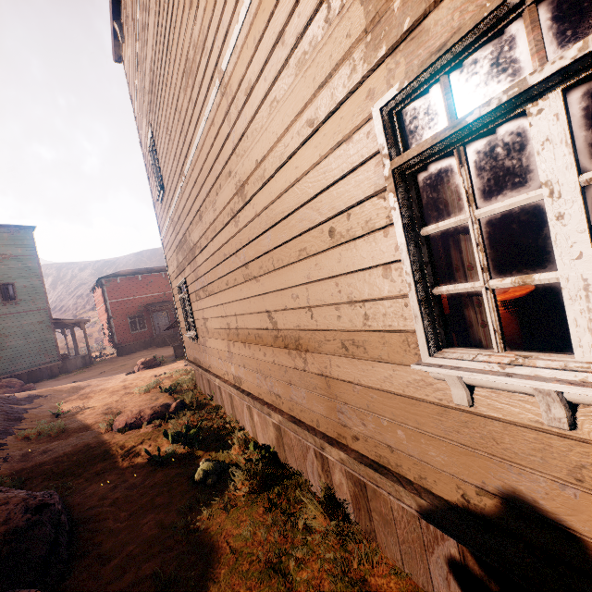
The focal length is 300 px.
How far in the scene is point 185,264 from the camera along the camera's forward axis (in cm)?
709

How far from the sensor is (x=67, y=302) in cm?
6369

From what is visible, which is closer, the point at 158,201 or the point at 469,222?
the point at 469,222

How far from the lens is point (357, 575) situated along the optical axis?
8.16ft

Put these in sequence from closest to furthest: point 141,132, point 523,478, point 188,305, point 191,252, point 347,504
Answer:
point 523,478 → point 347,504 → point 191,252 → point 188,305 → point 141,132

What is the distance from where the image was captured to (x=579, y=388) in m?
1.05

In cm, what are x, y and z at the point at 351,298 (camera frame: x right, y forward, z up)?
(41, 215, -2)

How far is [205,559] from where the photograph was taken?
294cm

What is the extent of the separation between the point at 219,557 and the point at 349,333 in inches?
105

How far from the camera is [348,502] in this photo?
2965 millimetres

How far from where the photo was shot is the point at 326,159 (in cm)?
214

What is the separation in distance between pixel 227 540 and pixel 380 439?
226 centimetres

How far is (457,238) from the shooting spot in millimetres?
1599

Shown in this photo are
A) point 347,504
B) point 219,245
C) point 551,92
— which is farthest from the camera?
point 219,245

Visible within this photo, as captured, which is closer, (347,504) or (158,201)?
(347,504)

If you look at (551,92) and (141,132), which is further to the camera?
(141,132)

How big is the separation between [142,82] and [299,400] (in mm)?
8716

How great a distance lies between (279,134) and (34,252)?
89.0 ft

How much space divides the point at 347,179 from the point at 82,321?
89.8ft

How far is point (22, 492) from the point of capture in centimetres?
408

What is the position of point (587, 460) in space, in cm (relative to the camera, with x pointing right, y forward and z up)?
(114, 116, -64)

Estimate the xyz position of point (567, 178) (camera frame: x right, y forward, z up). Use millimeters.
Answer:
(991, 1080, 430)

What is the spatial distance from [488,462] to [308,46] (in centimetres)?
281
